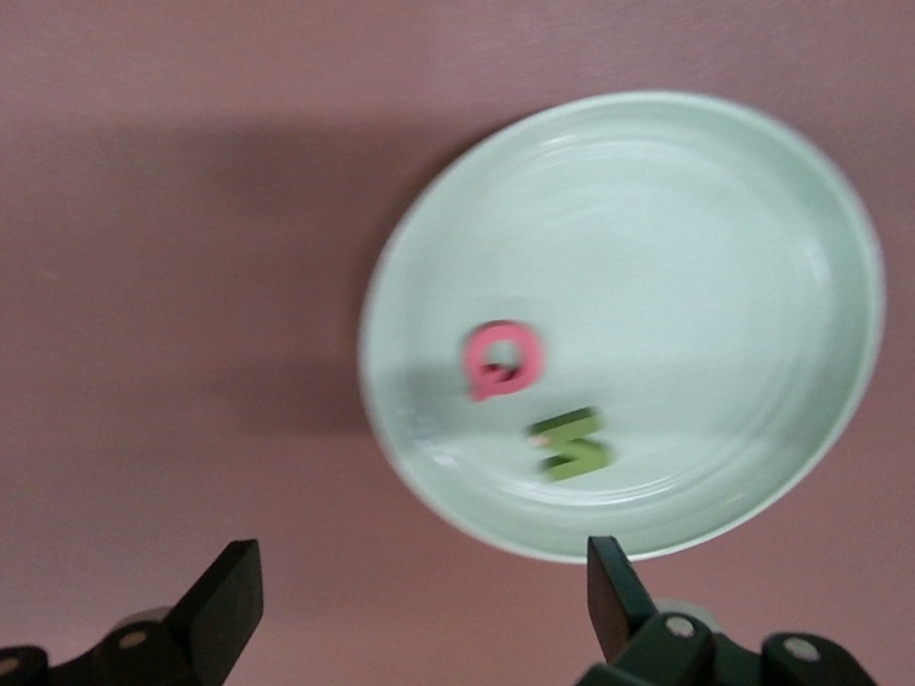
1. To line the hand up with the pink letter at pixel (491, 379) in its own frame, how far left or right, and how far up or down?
right: 2.4 centimeters and up: 3.6 centimeters
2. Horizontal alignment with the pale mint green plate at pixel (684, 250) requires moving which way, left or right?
right
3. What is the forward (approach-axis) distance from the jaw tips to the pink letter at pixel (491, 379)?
about 7.7 centimeters
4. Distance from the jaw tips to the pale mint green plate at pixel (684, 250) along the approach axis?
about 6.7 centimeters
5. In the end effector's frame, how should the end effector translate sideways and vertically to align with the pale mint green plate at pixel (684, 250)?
right: 10.1 centimeters and up: 9.0 centimeters
